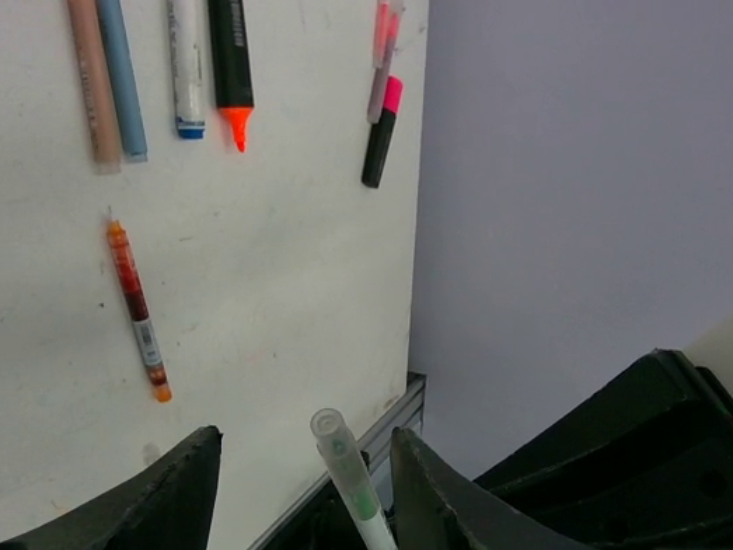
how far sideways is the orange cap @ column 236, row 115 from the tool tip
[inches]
2.3 left

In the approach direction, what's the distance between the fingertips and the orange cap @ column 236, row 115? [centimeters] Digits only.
25.6

